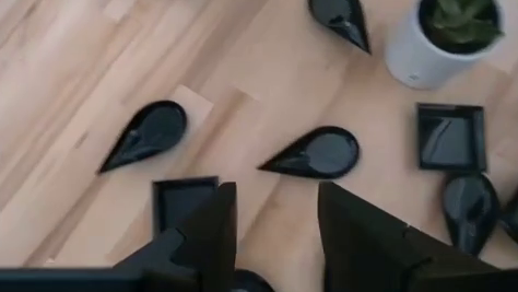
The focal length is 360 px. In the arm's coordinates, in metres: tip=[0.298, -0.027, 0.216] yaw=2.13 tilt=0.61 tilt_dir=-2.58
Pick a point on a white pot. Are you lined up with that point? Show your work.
White pot: pixel (423, 66)
Going straight down, the gripper lands at: (259, 224)
Gap right in the picture ≈ 0.141 m
Gap up in the picture ≈ 0.130 m
Picture right, in the arm's axes = (cos(yaw), sin(yaw)) = (cos(2.13), sin(2.13)) = (-0.531, 0.848)
Picture up, in the arm's axes = (-sin(yaw), cos(yaw)) = (-0.848, -0.531)
Move = gap right · picture right + gap up · picture up = 0.141 · (-0.531, 0.848) + 0.130 · (-0.848, -0.531) = (-0.185, 0.051) m
New position = tip + move = (0.298, -0.027) + (-0.185, 0.051) = (0.113, 0.024) m
Length of the move = √((-0.185)² + 0.051²) = 0.192 m
Lined up (within 0.02 m)? 0.192 ≥ 0.02, so no
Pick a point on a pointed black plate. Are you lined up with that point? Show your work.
Pointed black plate: pixel (155, 129)
Going straight down, the gripper lands at: (259, 224)
Gap right in the picture ≈ -0.099 m
Gap up in the picture ≈ 0.087 m
Picture right, in the arm's axes = (cos(yaw), sin(yaw)) = (cos(2.13), sin(2.13)) = (-0.531, 0.848)
Picture up, in the arm's axes = (-sin(yaw), cos(yaw)) = (-0.848, -0.531)
Move = gap right · picture right + gap up · picture up = -0.099 · (-0.531, 0.848) + 0.087 · (-0.848, -0.531) = (-0.021, -0.130) m
New position = tip + move = (0.298, -0.027) + (-0.021, -0.130) = (0.277, -0.157) m
Length of the move = √((-0.021)² + (-0.130)²) = 0.132 m
Lined up (within 0.02 m)? 0.132 ≥ 0.02, so no
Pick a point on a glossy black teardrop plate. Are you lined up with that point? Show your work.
Glossy black teardrop plate: pixel (321, 156)
Going straight down, the gripper lands at: (259, 224)
Gap right in the picture ≈ 0.057 m
Gap up in the picture ≈ 0.060 m
Picture right, in the arm's axes = (cos(yaw), sin(yaw)) = (cos(2.13), sin(2.13)) = (-0.531, 0.848)
Picture up, in the arm's axes = (-sin(yaw), cos(yaw)) = (-0.848, -0.531)
Move = gap right · picture right + gap up · picture up = 0.057 · (-0.531, 0.848) + 0.060 · (-0.848, -0.531) = (-0.081, 0.016) m
New position = tip + move = (0.298, -0.027) + (-0.081, 0.016) = (0.217, -0.011) m
Length of the move = √((-0.081)² + 0.016²) = 0.083 m
Lined up (within 0.02 m)? 0.083 ≥ 0.02, so no
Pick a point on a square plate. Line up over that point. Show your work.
Square plate: pixel (449, 124)
Going straight down, the gripper lands at: (259, 224)
Gap right in the picture ≈ 0.179 m
Gap up in the picture ≈ 0.090 m
Picture right, in the arm's axes = (cos(yaw), sin(yaw)) = (cos(2.13), sin(2.13)) = (-0.531, 0.848)
Picture up, in the arm's axes = (-sin(yaw), cos(yaw)) = (-0.848, -0.531)
Move = gap right · picture right + gap up · picture up = 0.179 · (-0.531, 0.848) + 0.090 · (-0.848, -0.531) = (-0.171, 0.104) m
New position = tip + move = (0.298, -0.027) + (-0.171, 0.104) = (0.127, 0.077) m
Length of the move = √((-0.171)² + 0.104²) = 0.200 m
Lined up before the move (within 0.02 m)? 0.200 ≥ 0.02, so no
